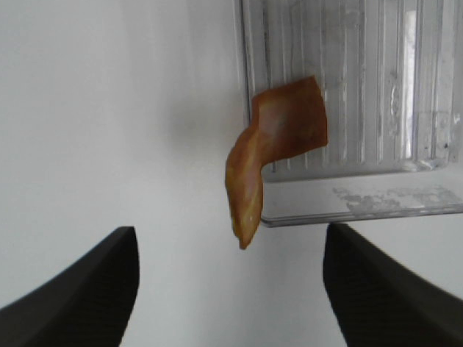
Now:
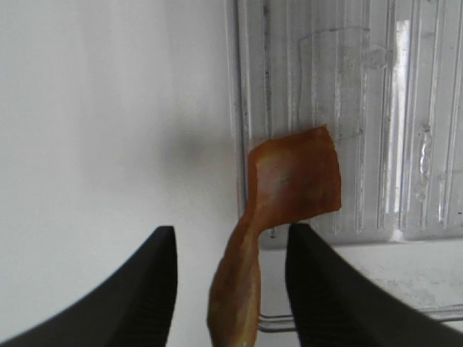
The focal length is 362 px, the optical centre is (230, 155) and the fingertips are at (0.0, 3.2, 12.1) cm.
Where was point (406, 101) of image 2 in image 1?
[376, 53]
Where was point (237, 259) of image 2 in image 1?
[243, 149]
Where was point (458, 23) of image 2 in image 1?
out of view
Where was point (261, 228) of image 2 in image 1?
[264, 161]
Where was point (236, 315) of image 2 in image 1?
[244, 190]
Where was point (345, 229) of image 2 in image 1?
[332, 164]
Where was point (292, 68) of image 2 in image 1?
[285, 30]
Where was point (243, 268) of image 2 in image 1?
[249, 162]
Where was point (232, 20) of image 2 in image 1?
out of view
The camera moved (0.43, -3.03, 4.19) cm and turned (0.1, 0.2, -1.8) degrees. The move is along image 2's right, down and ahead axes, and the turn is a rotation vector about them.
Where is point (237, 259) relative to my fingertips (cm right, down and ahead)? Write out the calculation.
Same point in image 1: (243, 149)
Lens distortion: small
With the camera's turn undone = (243, 149) rotated by (-0.1, -0.2, 1.8) degrees = (242, 150)
Parallax in y = 150 - 259 = -109 px
Pixels from centre = 150 - 155 = -5 px
Depth = (focal length · move down - pixels from centre · move ahead) / parallax = (362 · (-3.03) - (-5) · 4.19) / (-109) = (-1096.86 - (-20.95)) / (-109) = -1075.91 / (-109) = 9.9 cm
Right of the camera = (x - centre x) · depth / focal length = (237 - 230) · 9.9 / 362 = 0.2 cm
Down from the camera = (y - centre y) · depth / focal length = (259 - 155) · 9.9 / 362 = 2.8 cm
From the fingertips = (right, down, depth) - fingertips = (0.2, 2.8, 9.9) - (0.0, 3.2, 12.1) = (0.2, -0.4, -2.2) cm
Would closing now pinch that exact spot? maybe
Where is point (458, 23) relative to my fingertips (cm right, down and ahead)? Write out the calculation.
Same point in image 1: out of view, so can't triangulate
Estimated depth ≈ 16.4 cm
Right of the camera ≈ 10.2 cm
Down from the camera ≈ -5.9 cm
From the fingertips = (right, down, depth) - fingertips = (10.2, -5.9, 16.4) - (0.0, 3.2, 12.1) = (10.2, -9.1, 4.3) cm
Would closing now pinch that exact spot? no
